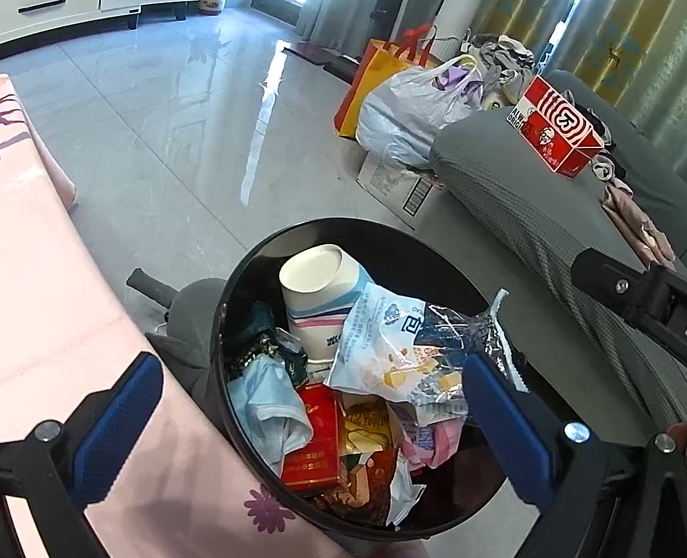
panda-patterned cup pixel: Can't see any panda-patterned cup
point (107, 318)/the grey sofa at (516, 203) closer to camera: Point (107, 318)
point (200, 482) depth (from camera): 0.14m
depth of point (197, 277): 0.68m
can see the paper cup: Yes
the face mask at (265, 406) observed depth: 0.22m
